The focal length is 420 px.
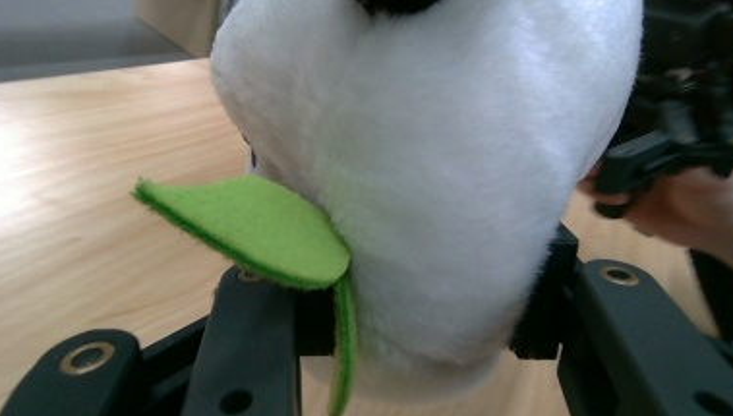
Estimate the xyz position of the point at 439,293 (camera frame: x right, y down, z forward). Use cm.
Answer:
(1.2, 1.4, 6.9)

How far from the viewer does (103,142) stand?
1.059 feet

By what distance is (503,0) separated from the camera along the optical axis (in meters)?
0.06

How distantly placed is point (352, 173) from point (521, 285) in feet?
0.12

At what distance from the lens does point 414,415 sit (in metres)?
0.23

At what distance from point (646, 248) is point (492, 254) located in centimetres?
51.4

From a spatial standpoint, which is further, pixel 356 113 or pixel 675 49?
pixel 675 49

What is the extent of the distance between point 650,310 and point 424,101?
0.05 metres

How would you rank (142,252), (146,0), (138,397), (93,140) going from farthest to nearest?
(146,0)
(93,140)
(142,252)
(138,397)

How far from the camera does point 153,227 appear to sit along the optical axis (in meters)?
0.28

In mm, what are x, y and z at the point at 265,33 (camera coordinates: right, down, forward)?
(-17, -29, 69)

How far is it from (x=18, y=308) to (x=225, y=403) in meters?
0.22

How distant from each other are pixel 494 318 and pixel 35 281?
0.25m

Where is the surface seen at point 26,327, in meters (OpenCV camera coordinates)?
(-0.165, 0.058, 0.204)

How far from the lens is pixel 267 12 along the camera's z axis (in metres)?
0.07

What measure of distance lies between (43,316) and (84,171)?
0.12 metres

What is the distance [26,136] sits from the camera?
301 millimetres

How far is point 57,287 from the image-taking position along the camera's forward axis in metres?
0.22

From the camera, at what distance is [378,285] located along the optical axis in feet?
0.23

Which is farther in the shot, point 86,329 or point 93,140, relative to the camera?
point 93,140

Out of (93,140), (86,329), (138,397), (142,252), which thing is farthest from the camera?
(93,140)

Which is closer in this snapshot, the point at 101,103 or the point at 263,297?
the point at 263,297

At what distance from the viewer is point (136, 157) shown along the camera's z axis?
321 millimetres
